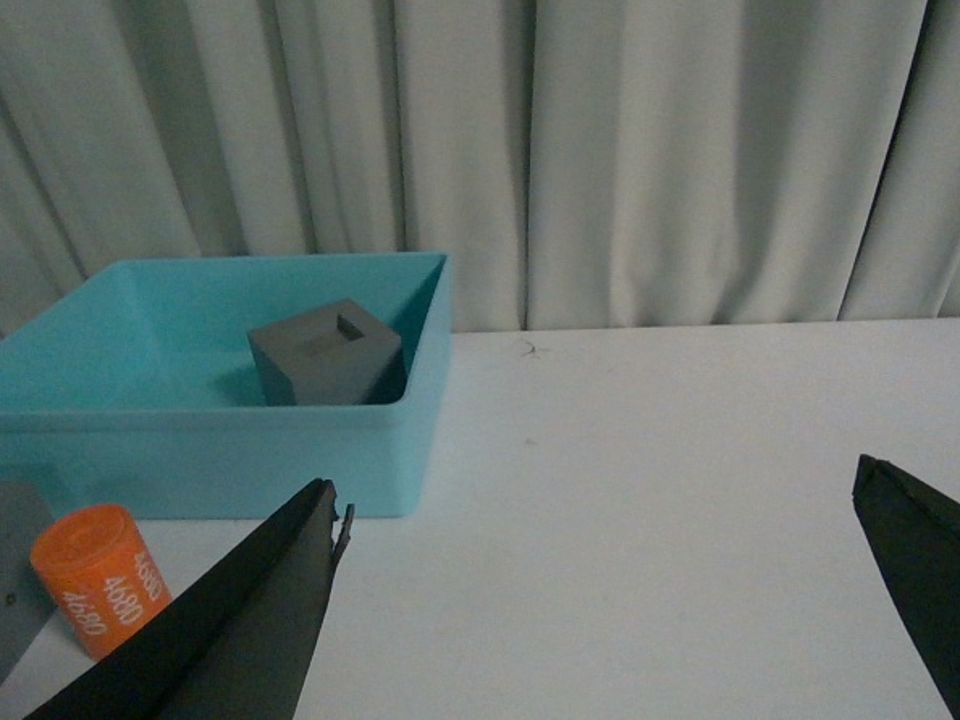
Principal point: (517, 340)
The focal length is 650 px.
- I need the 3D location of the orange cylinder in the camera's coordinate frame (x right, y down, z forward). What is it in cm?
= (-21.8, 11.2, 32.6)
